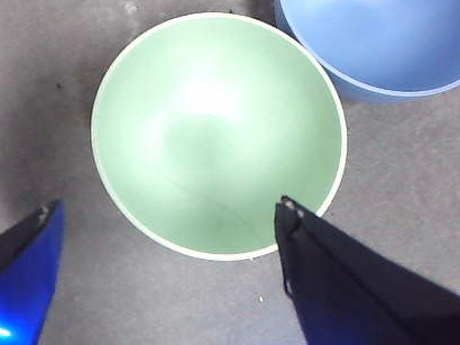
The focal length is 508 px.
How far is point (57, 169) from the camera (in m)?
0.36
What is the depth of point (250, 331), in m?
0.34
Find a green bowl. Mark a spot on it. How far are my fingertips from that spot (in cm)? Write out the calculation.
Where the fingertips would meet: at (170, 215), depth ≈ 13.3 cm
Green bowl: at (219, 132), depth ≈ 36.8 cm
Ahead = object depth − fingertip depth = 36.8 − 13.3 = 23.5 cm
Right of the fingertips ≈ 3.5 cm
Down from the fingertips ≈ -1.2 cm
Straight-line distance = √(ahead² + right² + down²) = √(23.5² + 3.5² + (-1.2)²) = 23.8 cm
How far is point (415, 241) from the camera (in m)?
0.36
